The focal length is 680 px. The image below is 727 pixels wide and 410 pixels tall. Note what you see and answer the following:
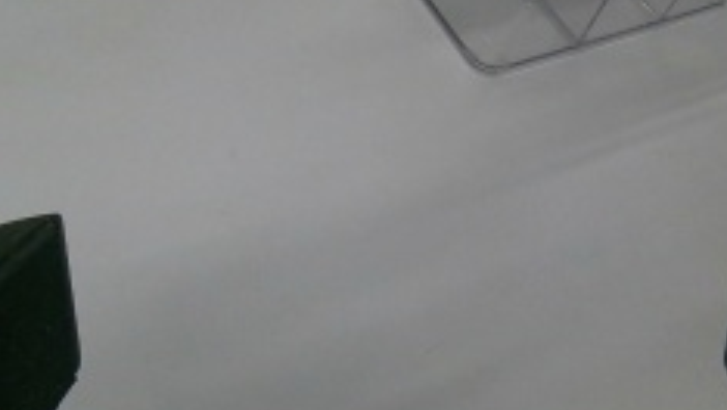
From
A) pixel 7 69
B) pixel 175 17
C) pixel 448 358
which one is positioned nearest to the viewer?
pixel 448 358

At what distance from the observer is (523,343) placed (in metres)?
0.183

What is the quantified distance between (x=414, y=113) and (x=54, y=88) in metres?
0.111

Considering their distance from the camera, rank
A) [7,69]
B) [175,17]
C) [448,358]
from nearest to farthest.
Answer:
[448,358] → [7,69] → [175,17]

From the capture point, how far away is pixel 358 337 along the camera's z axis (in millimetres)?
176

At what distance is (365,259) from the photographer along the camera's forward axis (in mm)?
189

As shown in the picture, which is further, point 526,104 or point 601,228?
point 526,104

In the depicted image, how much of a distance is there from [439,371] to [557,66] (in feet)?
0.410

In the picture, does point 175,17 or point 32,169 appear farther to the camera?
point 175,17

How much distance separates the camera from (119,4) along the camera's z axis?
22.5cm

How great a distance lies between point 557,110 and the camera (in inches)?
9.11

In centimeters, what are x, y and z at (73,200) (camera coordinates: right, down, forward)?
(-7.9, -0.1, 18.4)

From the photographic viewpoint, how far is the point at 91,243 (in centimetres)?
17.8

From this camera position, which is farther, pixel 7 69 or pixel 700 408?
pixel 7 69

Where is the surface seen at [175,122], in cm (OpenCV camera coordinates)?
(-5.6, -2.5, 20.3)

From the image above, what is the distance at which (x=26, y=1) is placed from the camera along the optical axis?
0.219 metres

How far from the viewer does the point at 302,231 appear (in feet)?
0.625

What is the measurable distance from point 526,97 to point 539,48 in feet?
0.073

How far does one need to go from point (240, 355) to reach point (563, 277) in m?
0.095

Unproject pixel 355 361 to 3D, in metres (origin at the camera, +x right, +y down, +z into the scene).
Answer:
(-0.002, 0.040, 0.172)

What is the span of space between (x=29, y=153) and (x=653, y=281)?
0.185m

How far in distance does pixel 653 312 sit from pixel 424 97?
97 millimetres

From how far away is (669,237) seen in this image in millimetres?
211
